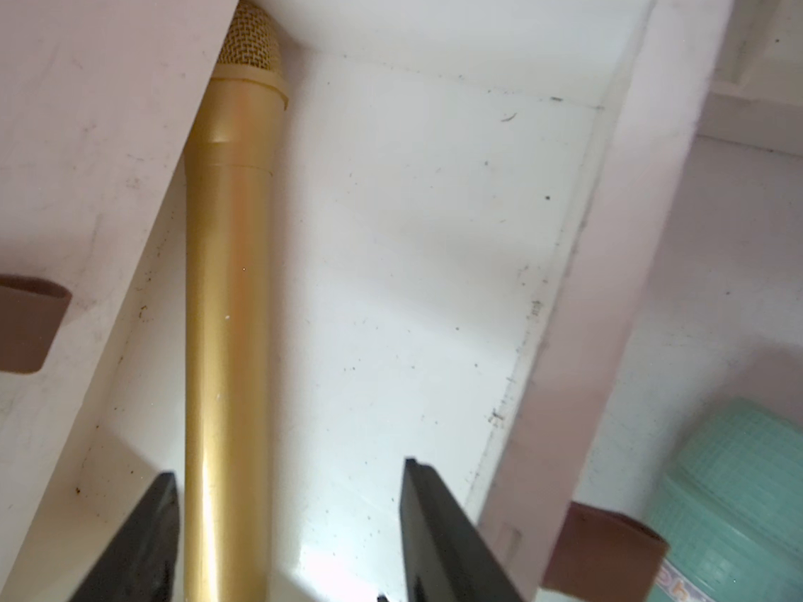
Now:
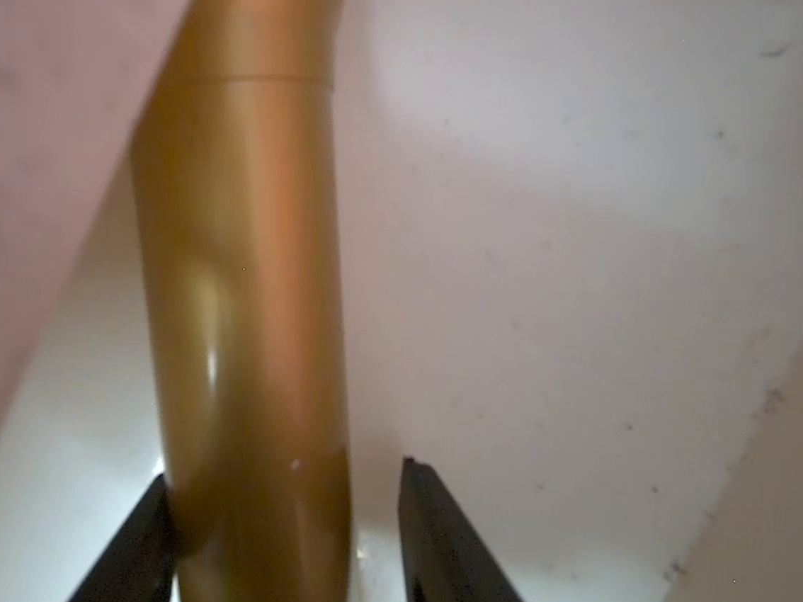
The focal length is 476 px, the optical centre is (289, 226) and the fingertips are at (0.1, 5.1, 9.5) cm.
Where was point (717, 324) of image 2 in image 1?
[498, 266]
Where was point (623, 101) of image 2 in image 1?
[434, 153]
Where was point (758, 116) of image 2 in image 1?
[504, 151]
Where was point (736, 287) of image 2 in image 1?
[506, 244]
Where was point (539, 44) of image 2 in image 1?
[391, 132]
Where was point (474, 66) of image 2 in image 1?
[361, 148]
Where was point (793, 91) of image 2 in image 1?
[521, 136]
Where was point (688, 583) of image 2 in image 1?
[500, 423]
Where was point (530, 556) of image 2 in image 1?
[411, 411]
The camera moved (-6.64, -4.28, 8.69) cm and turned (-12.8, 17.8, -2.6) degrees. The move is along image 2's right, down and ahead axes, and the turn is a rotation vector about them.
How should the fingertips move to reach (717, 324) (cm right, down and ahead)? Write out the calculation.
Match in image 1: (498, 266)
Lens distortion: small
Corrected for the turn = (498, 266) rotated by (12.8, -17.8, 2.6) degrees = (339, 165)
Shift in x = 339 - 717 = -378 px
Pixels from centre = 339 - 289 = 50 px
Depth = (focal length * move right - pixels from centre * move ahead) / shift = (476 * (-6.64) - 50 * 8.69) / (-378) = (-3160.64 - 434.5) / (-378) = -3595.14 / (-378) = 9.5 cm
Right of the camera ≈ 8.6 cm
Down from the camera ≈ 1.8 cm
Offset = (right, down, depth) - fingertips = (8.6, 1.8, 9.5) - (0.1, 5.1, 9.5) = (8.5, -3.3, 0.0) cm
Between the fingers? no
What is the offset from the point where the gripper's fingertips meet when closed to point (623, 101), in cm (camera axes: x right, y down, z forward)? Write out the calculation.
Match in image 1: (434, 153)
Lens distortion: small
Corrected for the turn = (434, 153) rotated by (12.8, -17.8, 2.6) degrees = (291, 47)
Shift in x = 291 - 623 = -332 px
Pixels from centre = 291 - 289 = 2 px
Depth = (focal length * move right - pixels from centre * move ahead) / shift = (476 * (-6.64) - 2 * 8.69) / (-332) = (-3160.64 - 17.38) / (-332) = -3178.02 / (-332) = 9.6 cm
Right of the camera = (x - centre x) * depth / focal length = (623 - 289) * 9.6 / 476 = 6.7 cm
Down from the camera = (y - centre y) * depth / focal length = (101 - 226) * 9.6 / 476 = -2.5 cm
Offset = (right, down, depth) - fingertips = (6.7, -2.5, 9.6) - (0.1, 5.1, 9.5) = (6.6, -7.6, 0.1) cm
Between the fingers? no
